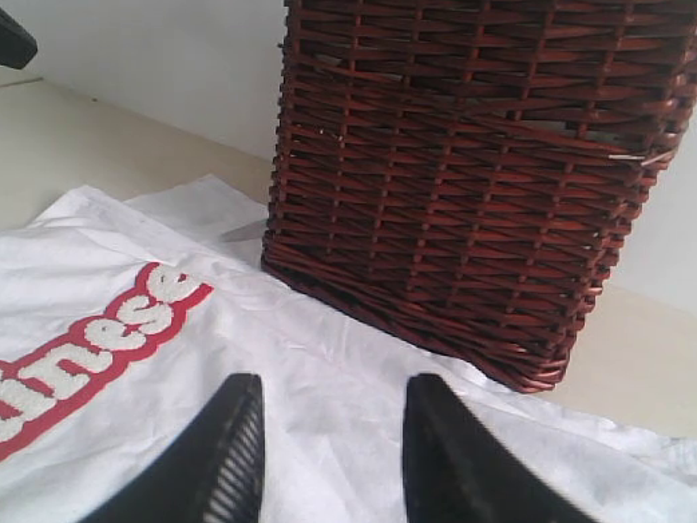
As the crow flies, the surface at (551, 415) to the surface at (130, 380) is 296 millimetres.
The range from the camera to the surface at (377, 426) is 438 millimetres.
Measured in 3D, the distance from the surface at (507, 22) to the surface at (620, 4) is 63 millimetres.
